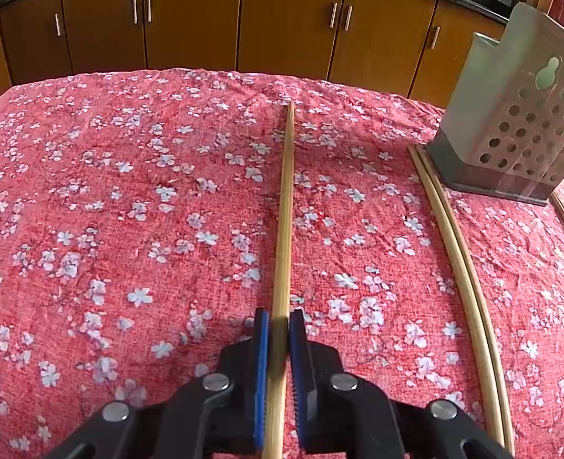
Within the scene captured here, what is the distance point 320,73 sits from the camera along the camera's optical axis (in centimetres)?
121.3

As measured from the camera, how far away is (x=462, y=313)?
14.0cm

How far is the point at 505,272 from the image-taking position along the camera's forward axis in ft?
0.528

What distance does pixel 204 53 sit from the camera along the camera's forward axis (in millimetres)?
1118

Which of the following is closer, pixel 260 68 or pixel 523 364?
pixel 523 364

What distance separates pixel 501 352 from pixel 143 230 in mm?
193

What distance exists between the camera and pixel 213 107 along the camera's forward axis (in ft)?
0.768

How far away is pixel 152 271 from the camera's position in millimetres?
136

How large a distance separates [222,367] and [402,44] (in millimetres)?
1379

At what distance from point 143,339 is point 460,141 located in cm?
22.2

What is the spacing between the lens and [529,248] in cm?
17.9

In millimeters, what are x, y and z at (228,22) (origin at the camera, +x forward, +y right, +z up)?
(1026, -198, 781)

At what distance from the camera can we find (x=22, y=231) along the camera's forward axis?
138 millimetres

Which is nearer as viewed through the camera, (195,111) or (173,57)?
(195,111)

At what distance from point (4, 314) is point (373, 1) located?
1329 millimetres

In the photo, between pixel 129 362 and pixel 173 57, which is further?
pixel 173 57

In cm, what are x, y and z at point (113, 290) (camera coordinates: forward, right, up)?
(12.7, -7.4, -2.6)

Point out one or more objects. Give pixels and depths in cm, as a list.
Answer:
- holder [530, 130]: 16.4 cm
- red cloth [68, 241]: 13.9 cm
- chopstick [285, 213]: 16.3 cm
